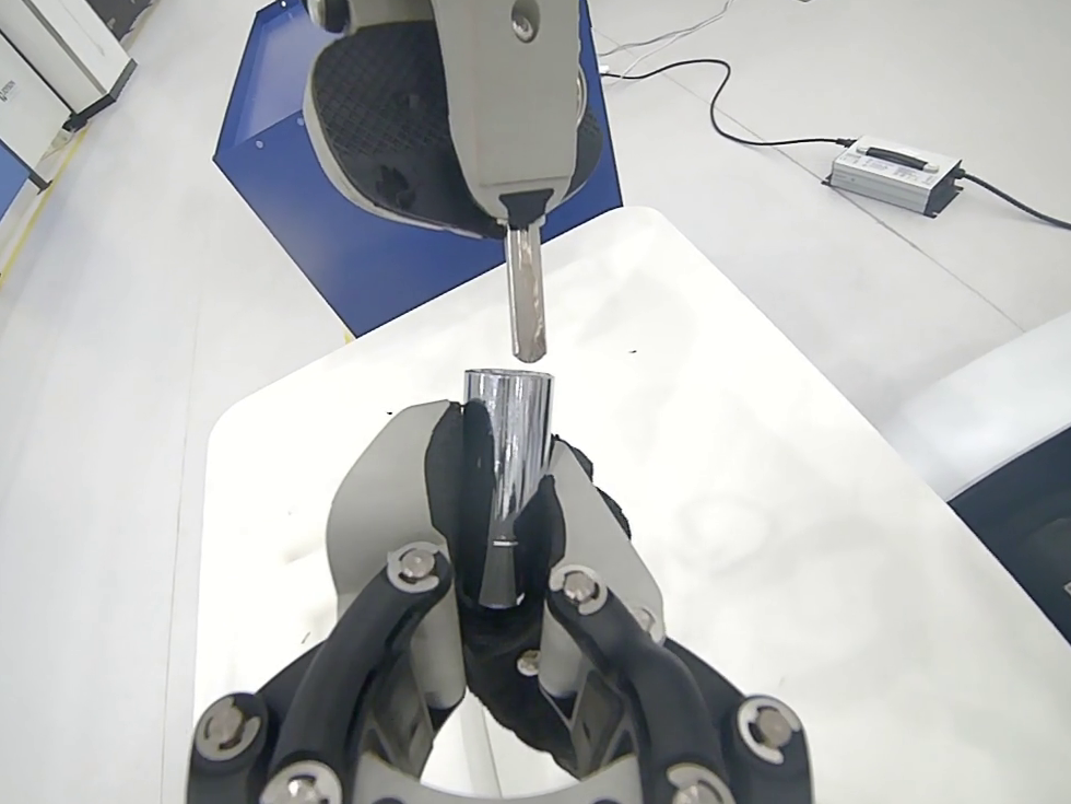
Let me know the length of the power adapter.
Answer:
11.4 in
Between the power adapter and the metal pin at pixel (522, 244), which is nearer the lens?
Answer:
The metal pin
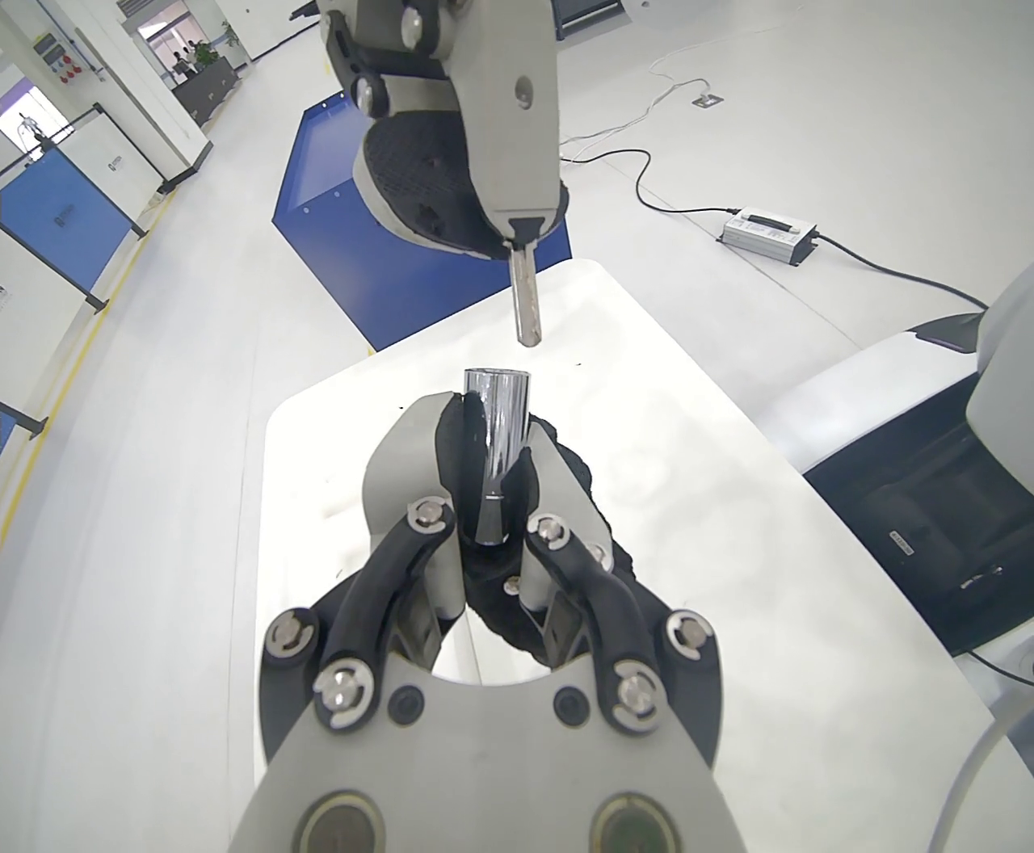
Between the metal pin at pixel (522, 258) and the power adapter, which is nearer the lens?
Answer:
The metal pin
